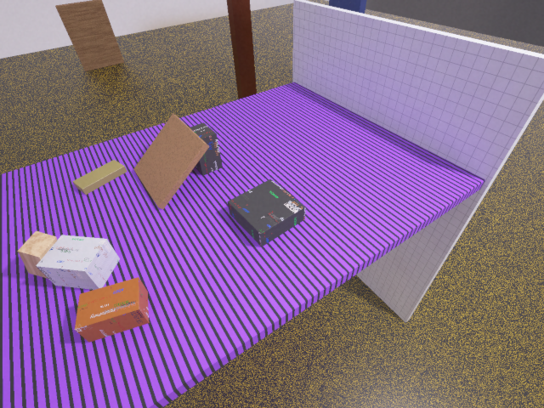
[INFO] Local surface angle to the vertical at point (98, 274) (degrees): 0
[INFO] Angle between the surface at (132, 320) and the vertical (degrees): 0
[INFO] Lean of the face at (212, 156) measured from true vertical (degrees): 0
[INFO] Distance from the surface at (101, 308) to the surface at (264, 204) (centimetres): 31.8
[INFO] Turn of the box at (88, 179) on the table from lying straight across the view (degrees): 51
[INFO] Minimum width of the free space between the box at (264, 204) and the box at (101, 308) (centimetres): 20.4
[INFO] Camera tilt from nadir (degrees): 46
